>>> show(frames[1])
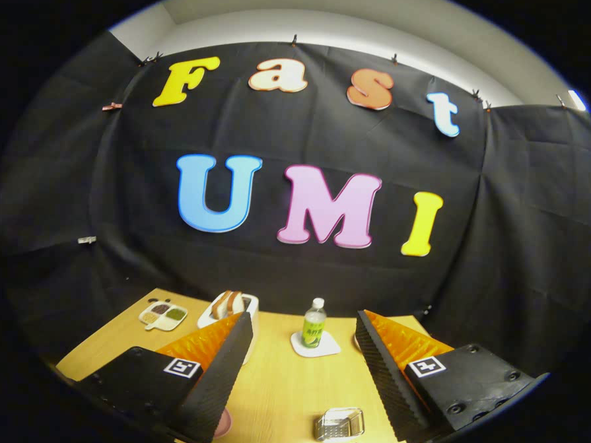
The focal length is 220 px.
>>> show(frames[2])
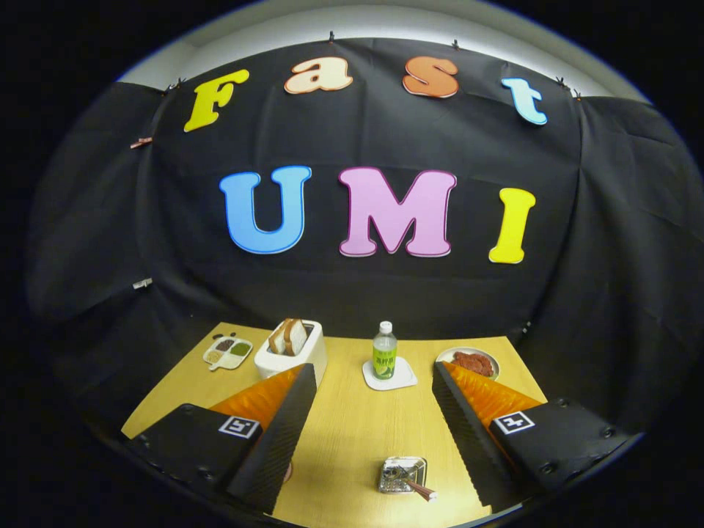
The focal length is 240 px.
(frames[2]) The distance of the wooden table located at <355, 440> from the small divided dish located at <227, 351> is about fifty-six centimetres.
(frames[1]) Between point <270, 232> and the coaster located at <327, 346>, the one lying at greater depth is point <270, 232>.
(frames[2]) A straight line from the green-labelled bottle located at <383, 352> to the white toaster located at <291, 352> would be twenty-two centimetres long.
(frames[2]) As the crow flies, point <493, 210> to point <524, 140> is forty centimetres.
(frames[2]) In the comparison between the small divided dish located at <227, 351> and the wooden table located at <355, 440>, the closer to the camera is the wooden table.
